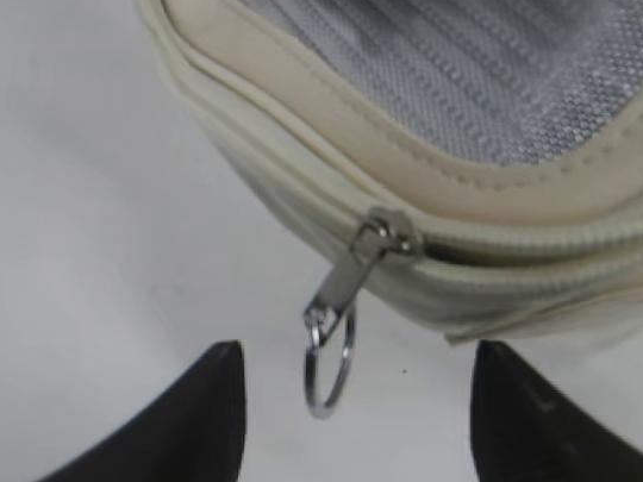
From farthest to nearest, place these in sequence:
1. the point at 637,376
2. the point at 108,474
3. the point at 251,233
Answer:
the point at 251,233 → the point at 637,376 → the point at 108,474

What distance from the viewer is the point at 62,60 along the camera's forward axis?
37.9cm

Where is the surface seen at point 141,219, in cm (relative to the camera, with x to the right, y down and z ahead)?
(-10.0, -1.2, 33.1)

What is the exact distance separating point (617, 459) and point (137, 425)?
0.216ft

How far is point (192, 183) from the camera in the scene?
32.3 cm

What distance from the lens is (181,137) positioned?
33.2 centimetres

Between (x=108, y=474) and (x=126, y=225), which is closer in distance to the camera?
(x=108, y=474)

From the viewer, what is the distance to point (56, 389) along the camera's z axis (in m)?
0.33

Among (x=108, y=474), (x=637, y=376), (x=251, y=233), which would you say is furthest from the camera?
(x=251, y=233)

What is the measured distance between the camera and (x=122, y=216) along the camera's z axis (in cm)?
33.7

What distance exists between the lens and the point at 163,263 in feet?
1.05

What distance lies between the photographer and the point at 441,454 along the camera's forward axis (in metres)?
0.25

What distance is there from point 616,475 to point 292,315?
219 millimetres

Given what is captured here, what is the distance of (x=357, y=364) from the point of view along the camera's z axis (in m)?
0.27

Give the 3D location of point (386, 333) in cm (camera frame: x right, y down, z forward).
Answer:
(2.9, 4.2, 26.6)

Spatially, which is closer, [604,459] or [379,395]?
[604,459]

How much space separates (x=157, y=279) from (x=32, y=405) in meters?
0.10

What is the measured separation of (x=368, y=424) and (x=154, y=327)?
0.413 feet

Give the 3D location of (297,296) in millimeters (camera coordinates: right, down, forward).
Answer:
(-12, 27, 286)

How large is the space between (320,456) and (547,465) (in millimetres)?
202

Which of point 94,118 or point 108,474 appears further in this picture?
point 94,118

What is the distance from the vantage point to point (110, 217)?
1.116ft
